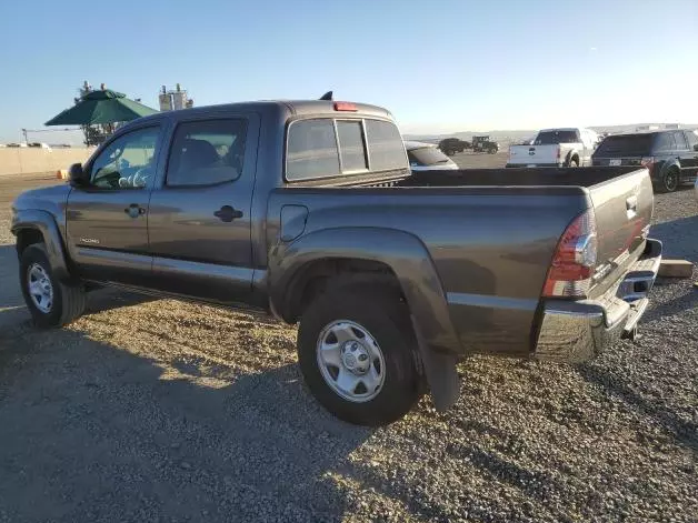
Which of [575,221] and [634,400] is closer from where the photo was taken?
[575,221]

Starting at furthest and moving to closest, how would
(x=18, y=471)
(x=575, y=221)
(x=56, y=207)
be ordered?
(x=56, y=207)
(x=18, y=471)
(x=575, y=221)

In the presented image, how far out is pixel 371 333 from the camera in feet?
10.7

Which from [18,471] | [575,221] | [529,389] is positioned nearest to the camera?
[575,221]

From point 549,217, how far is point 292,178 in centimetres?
180

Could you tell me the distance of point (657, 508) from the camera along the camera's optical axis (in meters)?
2.59

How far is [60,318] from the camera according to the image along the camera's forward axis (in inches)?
214

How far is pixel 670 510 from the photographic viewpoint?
2.57 m

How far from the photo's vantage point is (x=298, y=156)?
392 centimetres

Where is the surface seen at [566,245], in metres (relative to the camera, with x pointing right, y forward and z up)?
(1.01, 2.64, 0.07)

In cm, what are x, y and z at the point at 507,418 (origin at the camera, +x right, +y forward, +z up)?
(97, 348, -96)

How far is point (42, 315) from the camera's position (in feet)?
18.2

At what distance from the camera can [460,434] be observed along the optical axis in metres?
3.31

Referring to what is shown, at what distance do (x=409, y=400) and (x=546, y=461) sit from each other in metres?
0.78

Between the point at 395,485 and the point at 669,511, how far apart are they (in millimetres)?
1245

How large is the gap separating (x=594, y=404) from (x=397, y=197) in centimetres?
186

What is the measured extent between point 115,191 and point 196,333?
1449 mm

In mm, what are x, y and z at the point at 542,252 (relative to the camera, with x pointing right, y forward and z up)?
(916, 2687, 42)

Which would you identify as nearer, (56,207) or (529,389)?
(529,389)

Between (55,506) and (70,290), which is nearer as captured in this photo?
(55,506)

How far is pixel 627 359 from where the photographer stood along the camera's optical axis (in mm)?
4212

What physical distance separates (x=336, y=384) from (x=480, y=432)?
0.90 m

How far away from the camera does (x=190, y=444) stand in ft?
10.9
